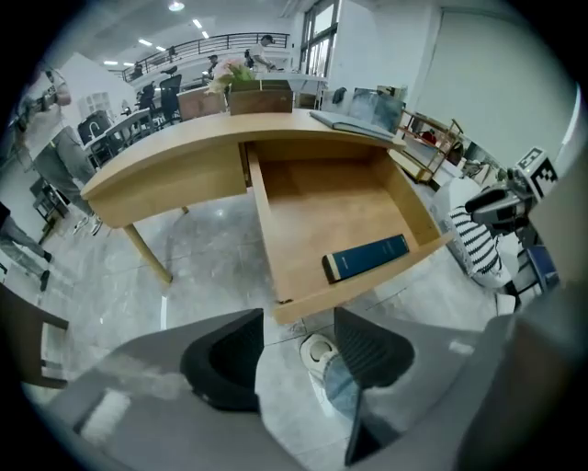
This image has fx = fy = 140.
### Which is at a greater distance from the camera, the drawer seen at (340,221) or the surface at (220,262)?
the surface at (220,262)

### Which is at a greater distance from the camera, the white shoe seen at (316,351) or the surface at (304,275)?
the white shoe seen at (316,351)

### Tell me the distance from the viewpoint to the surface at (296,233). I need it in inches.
9.1 in, roughly.

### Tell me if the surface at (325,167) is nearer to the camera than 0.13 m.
No.

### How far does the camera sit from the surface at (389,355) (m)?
The depth is 0.046 m.

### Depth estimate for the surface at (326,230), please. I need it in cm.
Approximately 24.1 cm.

